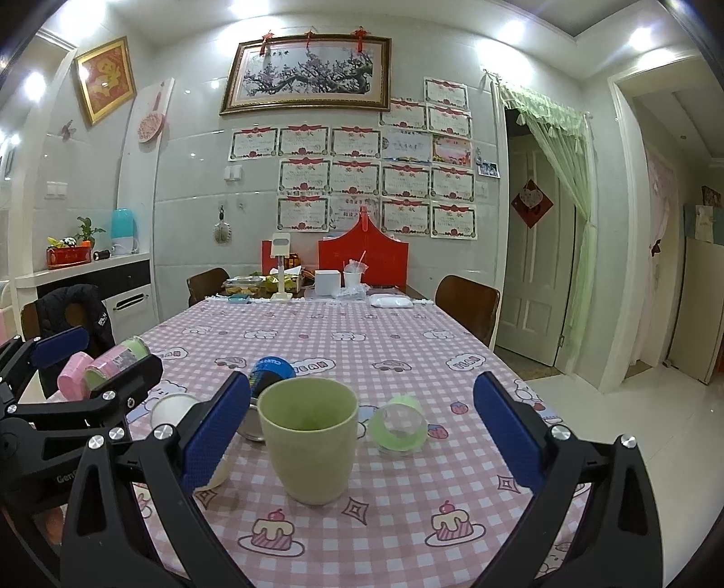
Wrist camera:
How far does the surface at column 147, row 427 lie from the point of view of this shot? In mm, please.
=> 252
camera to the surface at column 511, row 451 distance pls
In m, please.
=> 0.075
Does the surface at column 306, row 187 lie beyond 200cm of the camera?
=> No.
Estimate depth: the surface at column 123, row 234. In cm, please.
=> 117.8
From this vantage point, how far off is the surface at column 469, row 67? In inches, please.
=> 49.5
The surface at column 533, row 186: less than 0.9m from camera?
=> No.
